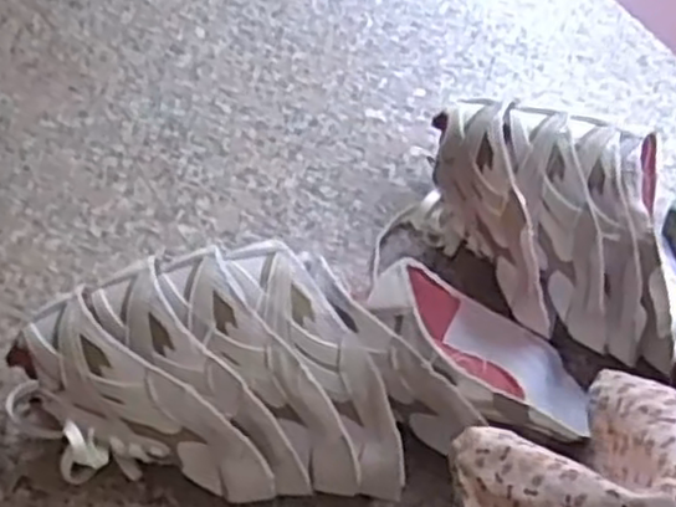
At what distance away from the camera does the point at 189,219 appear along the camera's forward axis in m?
0.865

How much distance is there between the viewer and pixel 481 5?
106.4 cm

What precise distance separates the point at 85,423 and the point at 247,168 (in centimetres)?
33.8

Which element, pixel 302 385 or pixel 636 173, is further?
pixel 636 173

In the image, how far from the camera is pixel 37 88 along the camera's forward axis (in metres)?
0.955

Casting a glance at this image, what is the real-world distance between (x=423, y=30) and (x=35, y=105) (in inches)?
17.43

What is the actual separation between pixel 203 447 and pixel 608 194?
39.6 cm

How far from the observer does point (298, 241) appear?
0.859 m

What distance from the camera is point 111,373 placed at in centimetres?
64.4

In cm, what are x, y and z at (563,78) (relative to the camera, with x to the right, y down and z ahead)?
(25.6, -19.8, 100.0)

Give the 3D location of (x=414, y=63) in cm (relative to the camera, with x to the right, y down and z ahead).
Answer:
(8.6, -21.4, 99.5)

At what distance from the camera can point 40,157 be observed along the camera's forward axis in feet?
2.960

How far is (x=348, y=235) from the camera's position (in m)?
0.859

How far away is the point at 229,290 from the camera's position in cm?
67.7

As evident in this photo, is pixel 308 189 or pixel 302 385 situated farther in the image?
pixel 308 189

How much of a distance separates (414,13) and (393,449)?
58.1 centimetres

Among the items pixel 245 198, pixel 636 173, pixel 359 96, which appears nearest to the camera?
pixel 636 173

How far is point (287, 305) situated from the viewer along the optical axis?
2.207 feet

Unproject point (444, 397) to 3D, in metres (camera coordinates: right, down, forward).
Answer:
(0.082, 0.110, 0.676)

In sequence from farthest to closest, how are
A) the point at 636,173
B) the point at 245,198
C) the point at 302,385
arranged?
the point at 245,198 → the point at 636,173 → the point at 302,385

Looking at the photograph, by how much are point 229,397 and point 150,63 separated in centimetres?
47.1

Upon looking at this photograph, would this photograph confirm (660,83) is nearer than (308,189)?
No

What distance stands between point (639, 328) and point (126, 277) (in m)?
0.435
